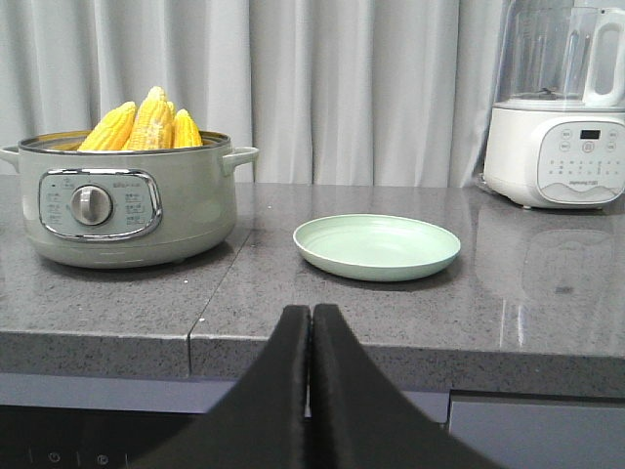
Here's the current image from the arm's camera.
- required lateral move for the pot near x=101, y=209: left
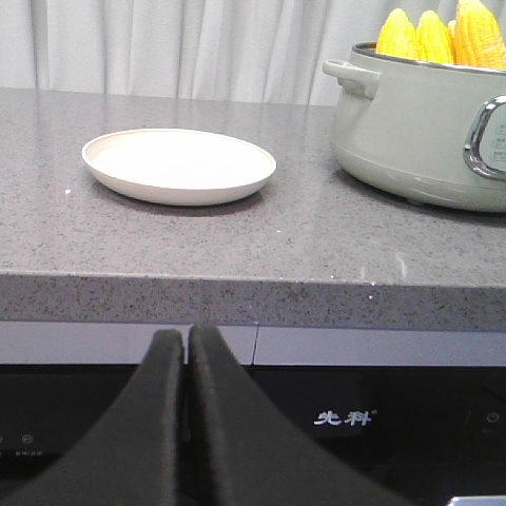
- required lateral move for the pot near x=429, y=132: right
